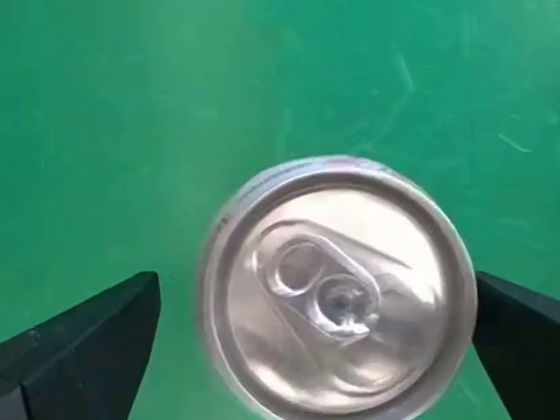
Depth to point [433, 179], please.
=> 217 millimeters
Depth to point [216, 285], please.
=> 97 millimeters
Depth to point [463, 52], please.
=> 222 millimeters
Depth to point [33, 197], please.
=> 208 millimeters
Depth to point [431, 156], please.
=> 218 millimeters
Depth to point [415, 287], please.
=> 97 millimeters
